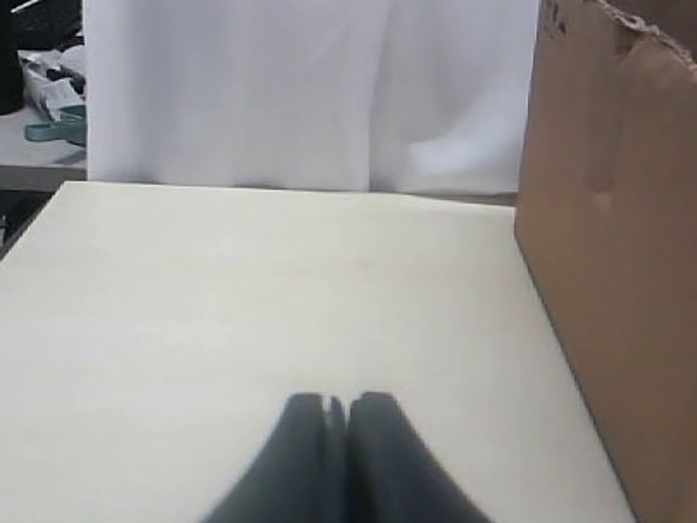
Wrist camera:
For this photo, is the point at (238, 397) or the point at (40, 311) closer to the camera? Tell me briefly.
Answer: The point at (238, 397) is in front.
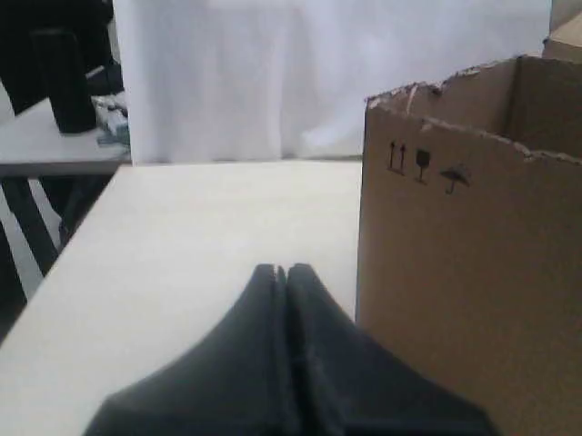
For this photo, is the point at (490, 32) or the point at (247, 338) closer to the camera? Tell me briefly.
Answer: The point at (247, 338) is in front.
